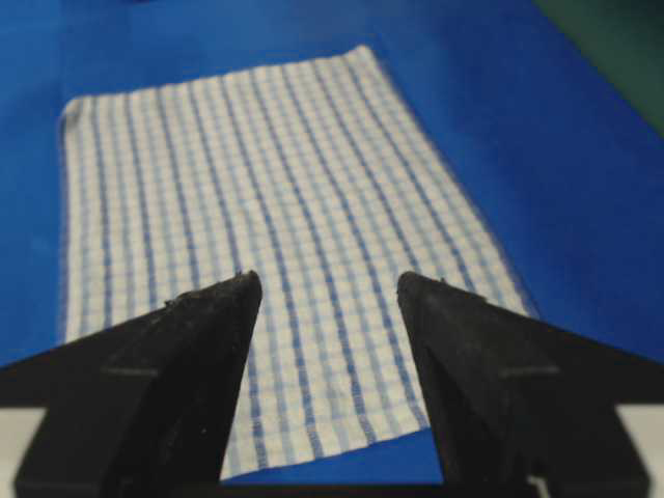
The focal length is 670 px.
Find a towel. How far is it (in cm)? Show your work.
Pixel: (259, 206)
Opposite edges: (66, 302), (485, 227)
Span in pixels = √((485 − 66)² + (302 − 227)²) = 426 px
Physical span ≈ 27.1 cm
Distance from the camera = focal length × physical span / span in pixels = 670 × 27.1 / 426 = 42.6 cm
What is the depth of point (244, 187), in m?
0.48
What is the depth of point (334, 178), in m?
0.48
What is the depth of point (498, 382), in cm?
8.8
